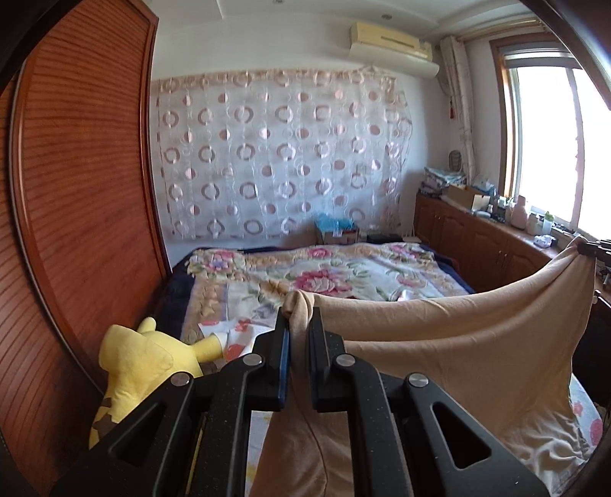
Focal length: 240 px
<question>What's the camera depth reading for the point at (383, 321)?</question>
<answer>0.5 ft.</answer>
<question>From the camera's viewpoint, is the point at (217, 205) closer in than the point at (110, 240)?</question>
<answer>Nope.</answer>
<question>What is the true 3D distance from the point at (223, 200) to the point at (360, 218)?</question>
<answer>3.9 ft.</answer>
